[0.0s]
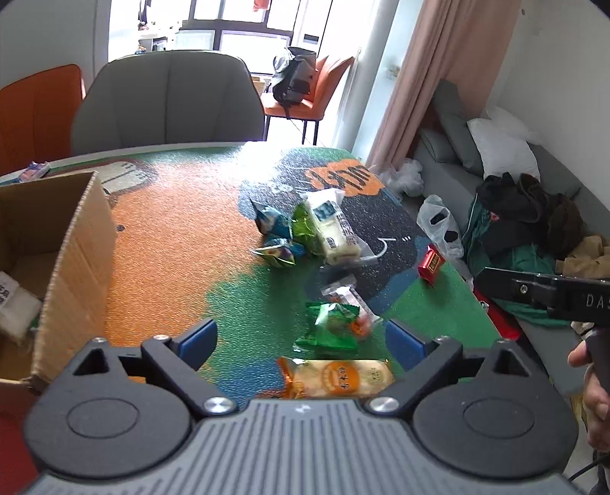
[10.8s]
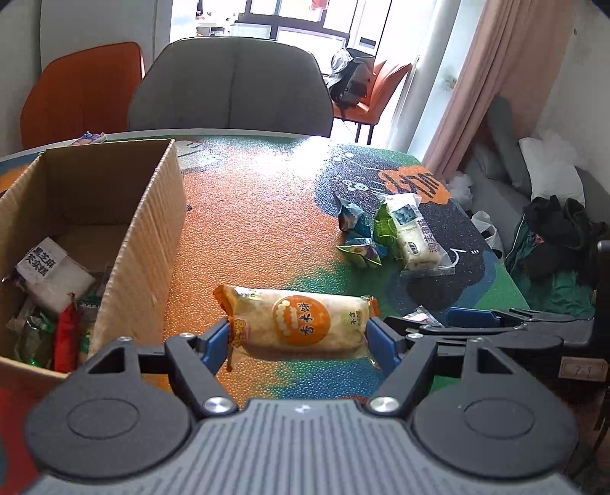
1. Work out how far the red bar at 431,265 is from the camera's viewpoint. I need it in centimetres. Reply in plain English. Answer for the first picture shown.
The red bar at 431,265 appears at a camera distance of 34 cm.
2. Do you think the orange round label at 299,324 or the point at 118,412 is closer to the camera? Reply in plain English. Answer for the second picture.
Of the orange round label at 299,324 and the point at 118,412, nearest the camera position is the point at 118,412.
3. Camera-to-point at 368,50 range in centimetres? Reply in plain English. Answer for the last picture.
Relative to the camera, the point at 368,50 sits at a depth of 236 cm.
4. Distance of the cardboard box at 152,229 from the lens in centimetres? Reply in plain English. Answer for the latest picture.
The cardboard box at 152,229 is at a depth of 16 cm.
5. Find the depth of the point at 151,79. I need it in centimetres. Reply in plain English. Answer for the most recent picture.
The distance from the camera to the point at 151,79 is 47 cm.
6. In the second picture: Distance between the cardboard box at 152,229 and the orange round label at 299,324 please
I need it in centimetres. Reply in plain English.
Taking depth into account, the cardboard box at 152,229 and the orange round label at 299,324 are 11 cm apart.
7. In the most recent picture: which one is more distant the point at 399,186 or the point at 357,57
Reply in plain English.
Seen from the camera, of the point at 399,186 and the point at 357,57 the further one is the point at 357,57.
